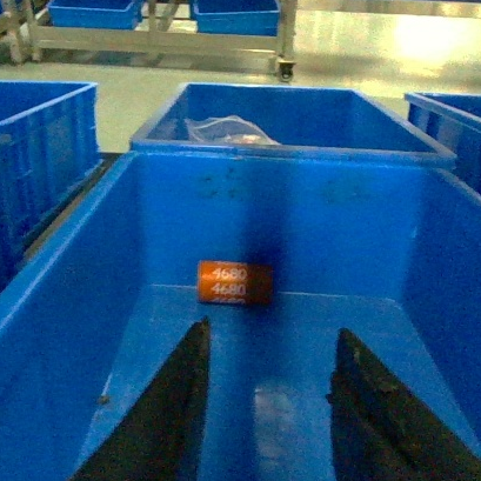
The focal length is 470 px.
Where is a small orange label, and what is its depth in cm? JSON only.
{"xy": [234, 282], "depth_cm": 49.6}
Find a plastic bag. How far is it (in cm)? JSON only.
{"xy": [220, 131], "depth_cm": 74.0}
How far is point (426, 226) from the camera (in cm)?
47.3
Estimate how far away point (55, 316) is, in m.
0.277
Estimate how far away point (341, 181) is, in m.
0.481
